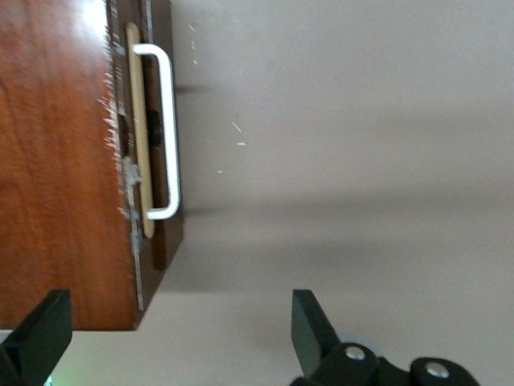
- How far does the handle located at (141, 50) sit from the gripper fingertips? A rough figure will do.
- around 25 cm
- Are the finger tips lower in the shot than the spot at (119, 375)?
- no
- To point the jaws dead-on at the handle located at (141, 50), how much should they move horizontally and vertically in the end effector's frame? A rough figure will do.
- 5 cm left; 14 cm up
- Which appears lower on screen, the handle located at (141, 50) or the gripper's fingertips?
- the gripper's fingertips
